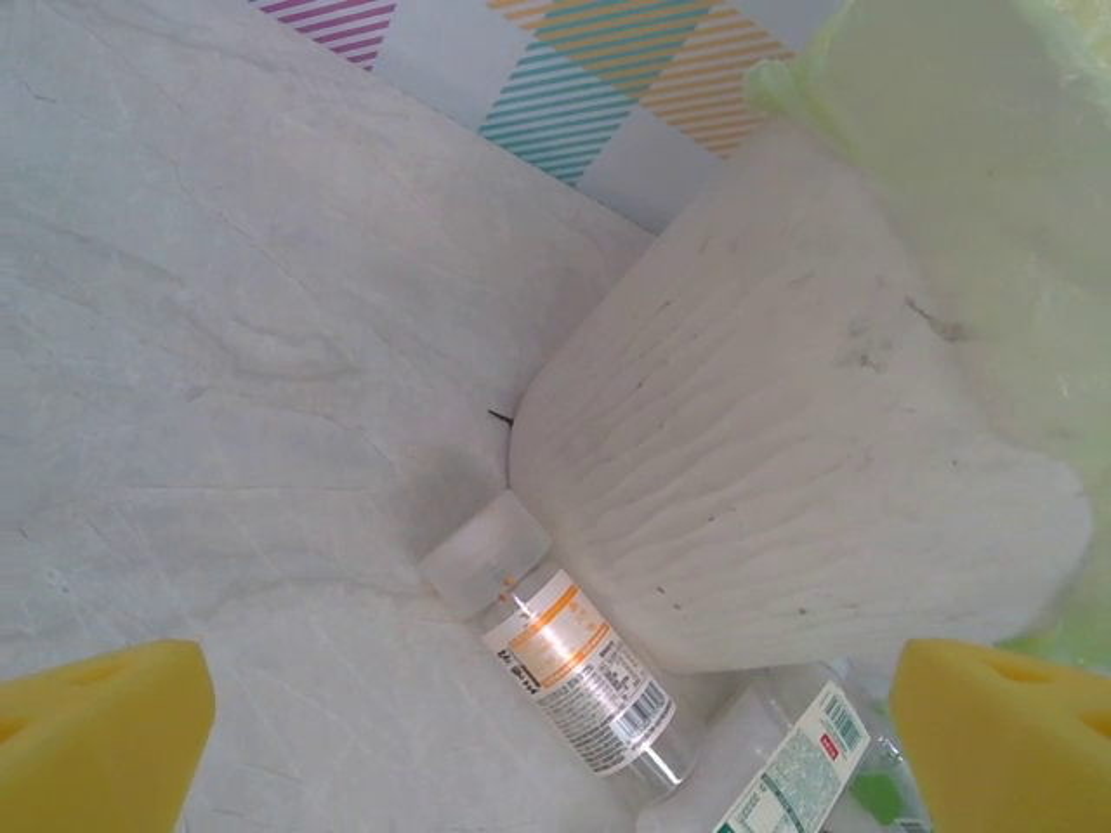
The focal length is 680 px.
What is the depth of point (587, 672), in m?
0.298
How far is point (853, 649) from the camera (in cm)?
28.1
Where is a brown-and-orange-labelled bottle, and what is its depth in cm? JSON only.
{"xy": [637, 738], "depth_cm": 29.8}
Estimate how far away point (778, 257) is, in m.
0.219
